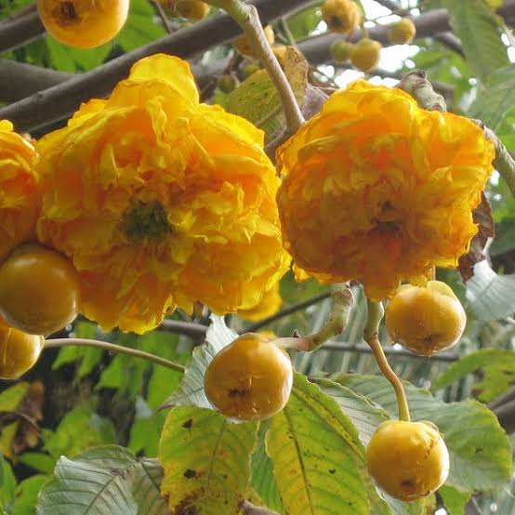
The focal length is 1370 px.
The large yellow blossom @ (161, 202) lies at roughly 49.0 cm from the camera.
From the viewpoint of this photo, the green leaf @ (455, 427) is 65.8 cm away.
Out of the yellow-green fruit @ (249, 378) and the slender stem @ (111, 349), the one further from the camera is the slender stem.
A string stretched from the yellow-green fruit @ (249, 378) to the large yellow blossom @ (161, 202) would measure 7.7 cm.
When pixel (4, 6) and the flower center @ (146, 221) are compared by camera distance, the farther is pixel (4, 6).
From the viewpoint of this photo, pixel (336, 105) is 49.3 cm away.
